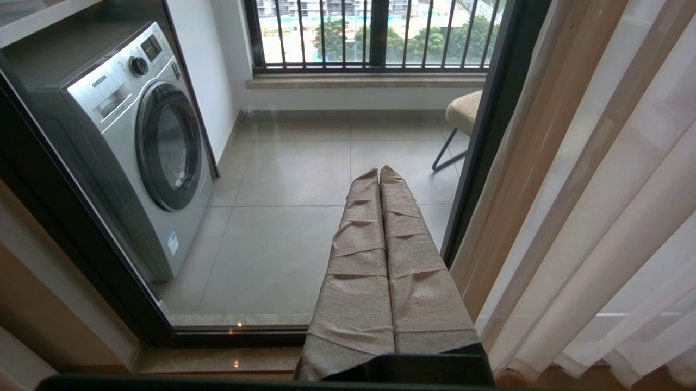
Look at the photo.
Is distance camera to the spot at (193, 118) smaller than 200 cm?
Yes
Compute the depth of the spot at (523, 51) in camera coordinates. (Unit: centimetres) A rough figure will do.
49
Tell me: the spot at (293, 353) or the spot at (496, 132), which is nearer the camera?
spot at (496, 132)
